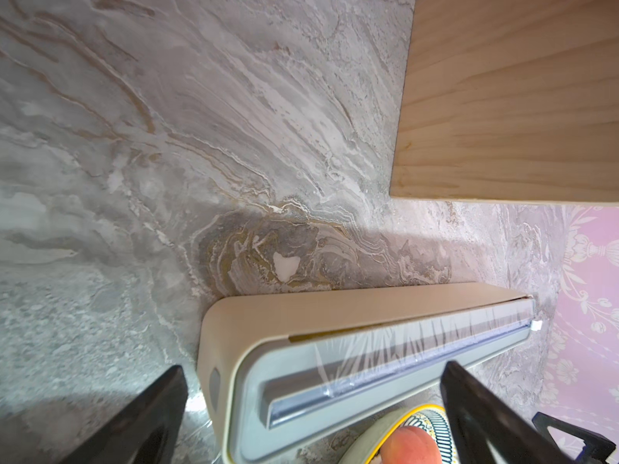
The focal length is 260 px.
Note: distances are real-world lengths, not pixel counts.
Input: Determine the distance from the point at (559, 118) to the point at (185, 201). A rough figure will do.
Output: Around 20cm.
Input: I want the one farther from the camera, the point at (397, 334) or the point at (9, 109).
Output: the point at (397, 334)
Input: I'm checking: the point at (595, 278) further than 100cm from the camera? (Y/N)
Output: N
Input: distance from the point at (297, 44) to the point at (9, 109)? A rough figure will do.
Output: About 14cm, straight-line.
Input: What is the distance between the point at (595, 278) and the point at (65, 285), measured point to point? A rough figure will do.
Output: Around 92cm.
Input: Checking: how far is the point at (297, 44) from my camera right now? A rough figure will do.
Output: The depth is 16cm.
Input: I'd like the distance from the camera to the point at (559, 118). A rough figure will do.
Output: It's 13cm away.
